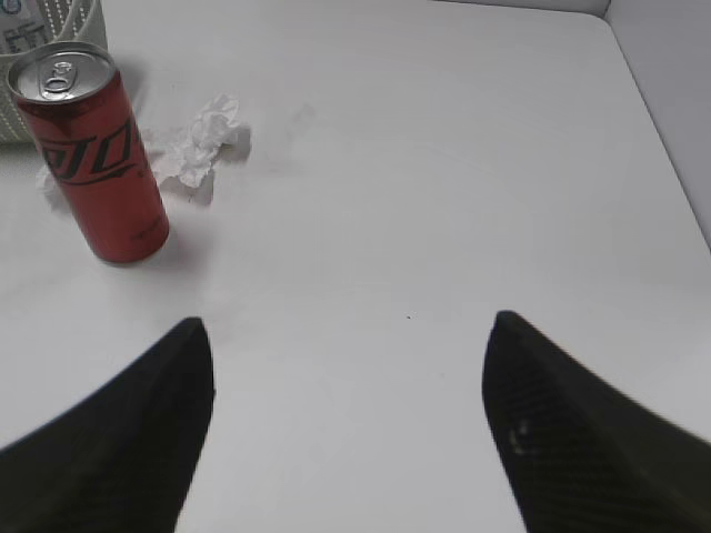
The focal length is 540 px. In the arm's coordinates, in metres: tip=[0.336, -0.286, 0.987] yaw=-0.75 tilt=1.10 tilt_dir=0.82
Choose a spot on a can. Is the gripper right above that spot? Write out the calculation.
Can: pixel (68, 91)
Going straight down, the gripper lands: below the image
Gap right in the image: about -0.141 m
Gap up in the image: about 0.185 m
Image right, in the arm's axes = (cos(yaw), sin(yaw)) = (cos(-0.75), sin(-0.75)) = (0.732, -0.682)
Image up, in the arm's axes = (-sin(yaw), cos(yaw)) = (0.682, 0.732)
Move = gap right * image right + gap up * image up = -0.141 * (0.732, -0.682) + 0.185 * (0.682, 0.732) = (0.023, 0.232) m
Target = tip + move = (0.336, -0.286) + (0.023, 0.232) = (0.359, -0.054) m
Distance to move = sqrt(0.023^2 + 0.232^2) = 0.233 m
Lined up (within 0.02 m)? 0.233 >= 0.02, so no
